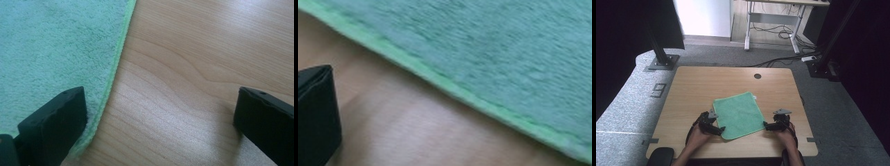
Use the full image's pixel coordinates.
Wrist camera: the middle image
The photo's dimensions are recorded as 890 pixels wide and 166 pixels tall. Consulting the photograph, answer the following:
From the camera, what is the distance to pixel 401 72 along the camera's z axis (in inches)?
4.07

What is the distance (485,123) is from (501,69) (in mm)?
18

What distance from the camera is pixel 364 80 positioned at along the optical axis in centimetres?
10.7

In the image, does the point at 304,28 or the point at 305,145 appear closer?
the point at 305,145

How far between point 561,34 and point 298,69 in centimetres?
9.0

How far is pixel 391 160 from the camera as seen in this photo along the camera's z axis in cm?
9.6

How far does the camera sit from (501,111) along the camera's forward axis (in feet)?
0.298

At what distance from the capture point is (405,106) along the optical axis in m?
0.102

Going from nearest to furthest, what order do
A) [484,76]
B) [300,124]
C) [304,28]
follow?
[300,124]
[484,76]
[304,28]

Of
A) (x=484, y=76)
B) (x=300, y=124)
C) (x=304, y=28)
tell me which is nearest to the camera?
(x=300, y=124)

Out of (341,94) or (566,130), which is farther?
(341,94)

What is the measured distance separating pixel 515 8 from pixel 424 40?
3.1 cm

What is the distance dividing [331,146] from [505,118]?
0.049 meters

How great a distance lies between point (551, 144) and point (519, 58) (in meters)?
0.027

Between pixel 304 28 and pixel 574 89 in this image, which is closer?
pixel 574 89

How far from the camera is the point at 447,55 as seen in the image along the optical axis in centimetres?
9.4

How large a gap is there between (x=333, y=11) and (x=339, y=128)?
44mm

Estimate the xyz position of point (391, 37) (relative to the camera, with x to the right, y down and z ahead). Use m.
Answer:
(-0.016, -0.014, 0.097)

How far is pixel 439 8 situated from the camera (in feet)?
0.326

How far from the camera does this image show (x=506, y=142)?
0.315 ft

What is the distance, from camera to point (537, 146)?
0.092 meters

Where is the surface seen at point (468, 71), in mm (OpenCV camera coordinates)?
(7, -4, 92)

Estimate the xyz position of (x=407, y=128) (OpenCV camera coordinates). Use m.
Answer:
(-0.012, 0.015, 0.100)
